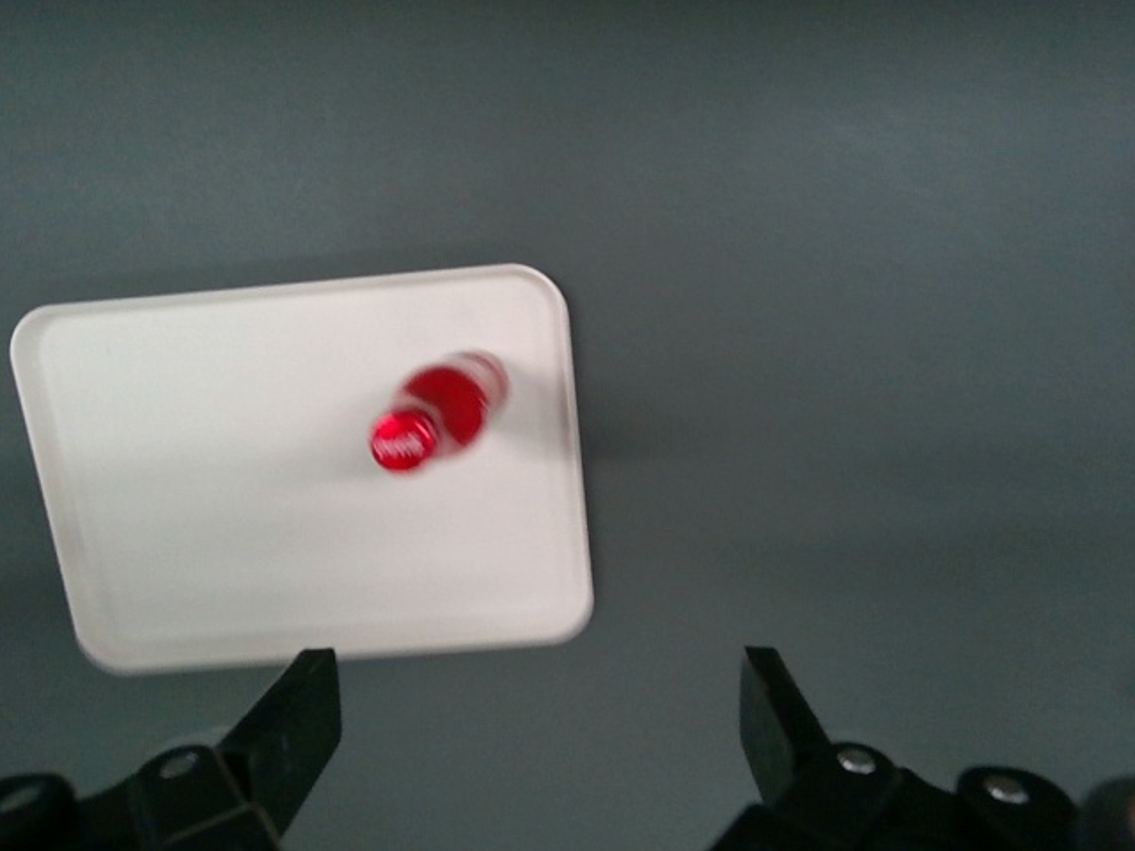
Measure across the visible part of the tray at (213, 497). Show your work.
Actual size ≈ 38.0 cm
Edges: (43, 498), (578, 449)
Size in pixels = √((578 − 43)² + (498 − 449)²) = 537 px
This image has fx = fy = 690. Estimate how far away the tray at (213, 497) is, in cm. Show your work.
Depth = focal length × actual size ÷ size in pixels = 690 × 38.0 ÷ 537 = 48.8 cm
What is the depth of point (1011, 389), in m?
0.48
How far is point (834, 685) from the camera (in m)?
0.52
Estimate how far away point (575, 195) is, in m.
0.45
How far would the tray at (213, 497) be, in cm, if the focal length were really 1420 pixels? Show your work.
Depth = focal length × actual size ÷ size in pixels = 1420 × 38.0 ÷ 537 = 100.5 cm
